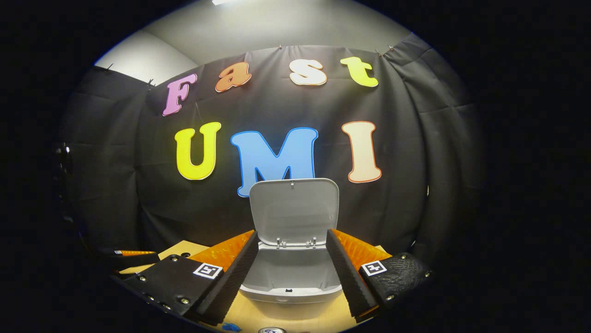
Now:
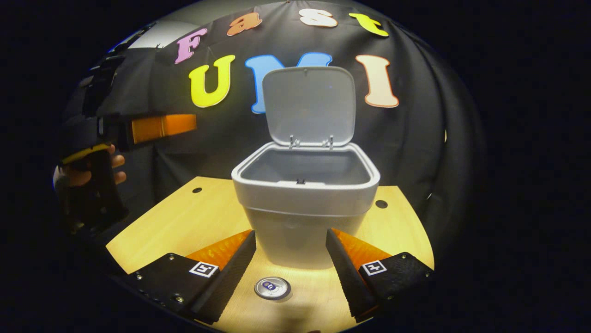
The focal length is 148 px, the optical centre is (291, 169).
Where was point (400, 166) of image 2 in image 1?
[383, 228]
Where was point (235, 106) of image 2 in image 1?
[220, 184]
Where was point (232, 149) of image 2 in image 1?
[219, 224]
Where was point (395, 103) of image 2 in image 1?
[378, 175]
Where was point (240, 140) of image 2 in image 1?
[227, 218]
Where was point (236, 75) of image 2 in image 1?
[221, 151]
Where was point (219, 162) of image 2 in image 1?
[205, 233]
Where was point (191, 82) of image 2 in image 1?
[177, 145]
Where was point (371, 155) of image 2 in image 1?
[354, 226]
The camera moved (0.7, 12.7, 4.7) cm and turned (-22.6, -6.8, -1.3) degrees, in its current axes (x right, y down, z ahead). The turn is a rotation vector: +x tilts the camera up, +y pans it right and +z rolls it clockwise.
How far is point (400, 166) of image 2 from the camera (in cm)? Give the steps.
Same point in image 1: (383, 228)
Lens distortion: too large to triangulate
Depth by eye: about 54.6 cm
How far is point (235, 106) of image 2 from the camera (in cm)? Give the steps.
Same point in image 1: (220, 184)
Lens distortion: too large to triangulate
Depth by eye: about 51.8 cm
